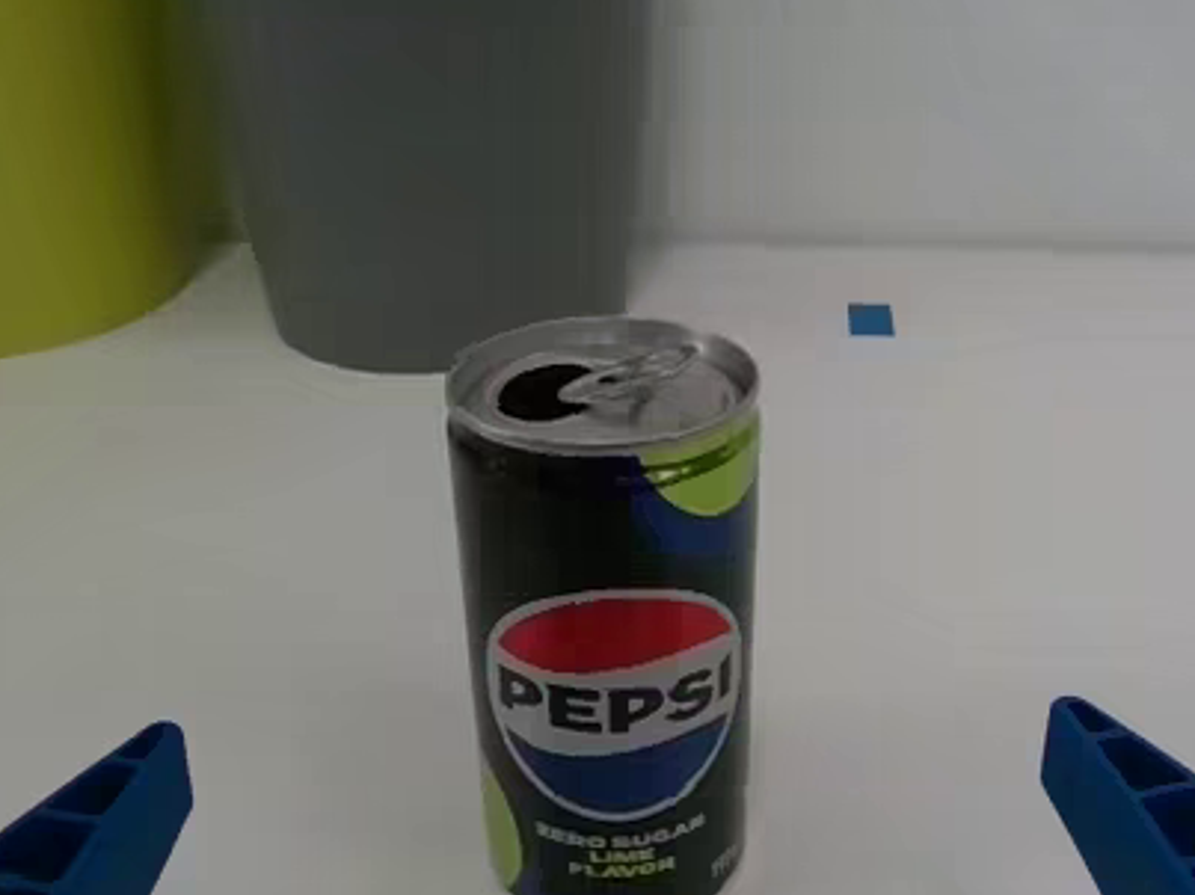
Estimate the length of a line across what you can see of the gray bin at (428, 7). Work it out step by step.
Actual size ≈ 17.0 cm
Edge pixels: (206, 37), (650, 37)
Size in the image = 650 - 206 = 444 px
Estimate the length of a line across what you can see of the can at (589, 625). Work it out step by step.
Actual size ≈ 4.8 cm
Edge pixels: (469, 625), (751, 625)
Size in the image = 751 - 469 = 282 px
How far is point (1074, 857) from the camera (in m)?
0.228
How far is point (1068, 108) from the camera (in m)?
0.560
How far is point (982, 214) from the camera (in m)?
0.588
